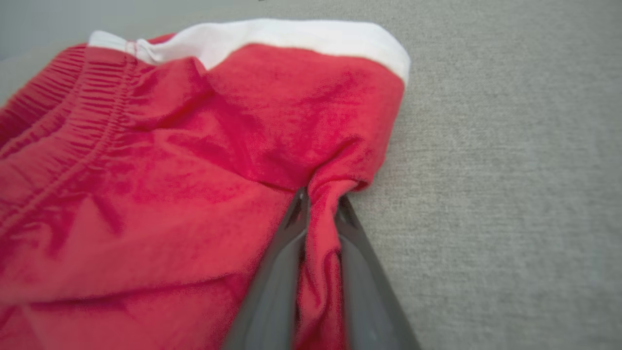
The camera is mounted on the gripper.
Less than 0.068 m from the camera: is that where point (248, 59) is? nope
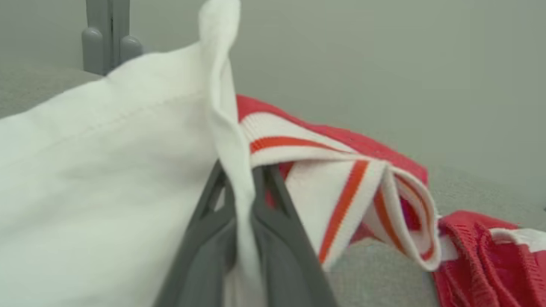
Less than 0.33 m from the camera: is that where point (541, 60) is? nope
